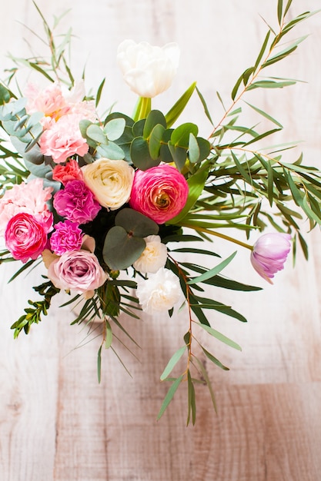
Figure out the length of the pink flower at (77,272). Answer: 6.0cm.
